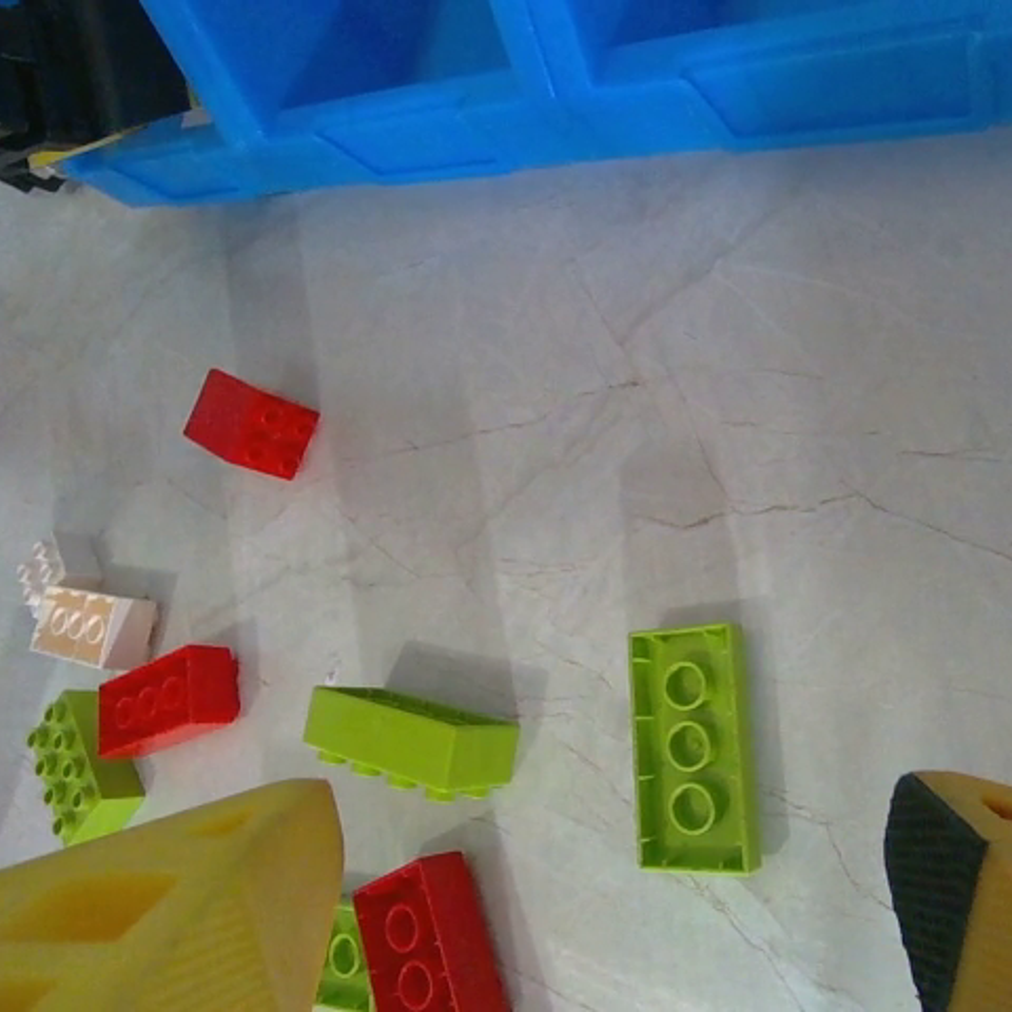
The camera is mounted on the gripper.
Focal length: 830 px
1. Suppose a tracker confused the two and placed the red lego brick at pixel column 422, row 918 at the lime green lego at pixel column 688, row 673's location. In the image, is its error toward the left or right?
right
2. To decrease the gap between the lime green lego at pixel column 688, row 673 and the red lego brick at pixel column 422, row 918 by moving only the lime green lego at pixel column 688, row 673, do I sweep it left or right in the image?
left
